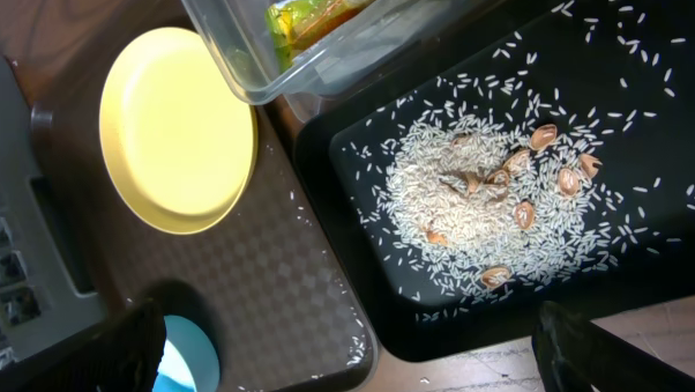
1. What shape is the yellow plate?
The yellow plate is round, looking slightly oval from this angle.
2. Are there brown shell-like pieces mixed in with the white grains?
Yes, several brown shell-like pieces are lying among the white grains.
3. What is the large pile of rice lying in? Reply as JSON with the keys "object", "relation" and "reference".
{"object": "pile of rice", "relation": "in", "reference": "black tray"}
4. distance camera the surface at <503, 249>
(Unit: centimeters)
roughly 26.2 cm
5. Tell me if the rice seen at <468, 217> is beyond 10 cm from the camera. (yes/no)
yes
6. Would you say the plate seen at <181, 127> or the surface at <674, 327> is farther from the camera?
the plate seen at <181, 127>
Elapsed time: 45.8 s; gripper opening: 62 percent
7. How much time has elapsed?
The elapsed time is 45.8 s.
